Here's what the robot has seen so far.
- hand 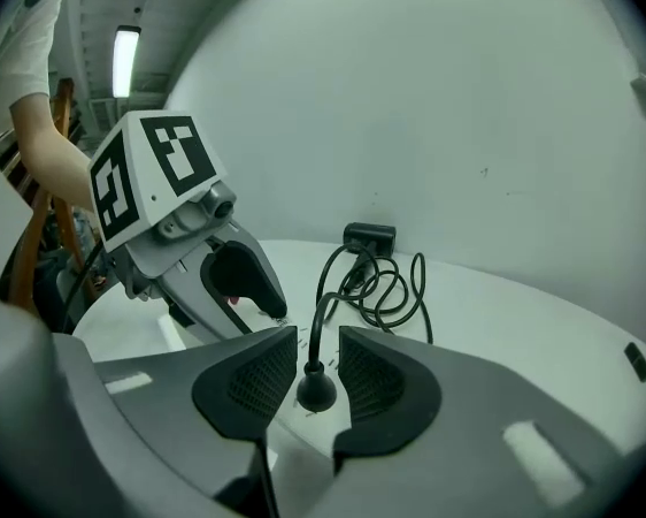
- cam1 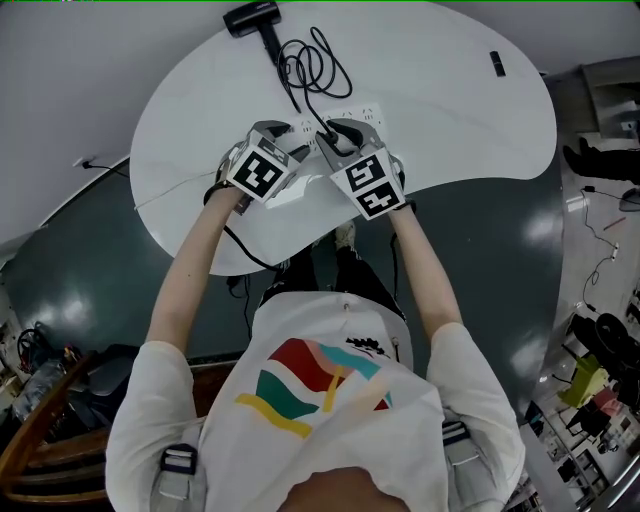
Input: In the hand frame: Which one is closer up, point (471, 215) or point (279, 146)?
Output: point (471, 215)
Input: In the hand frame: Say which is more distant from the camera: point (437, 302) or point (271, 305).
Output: point (437, 302)
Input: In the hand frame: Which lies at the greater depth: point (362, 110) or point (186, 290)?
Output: point (362, 110)
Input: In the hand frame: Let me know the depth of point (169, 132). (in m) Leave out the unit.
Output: 0.069
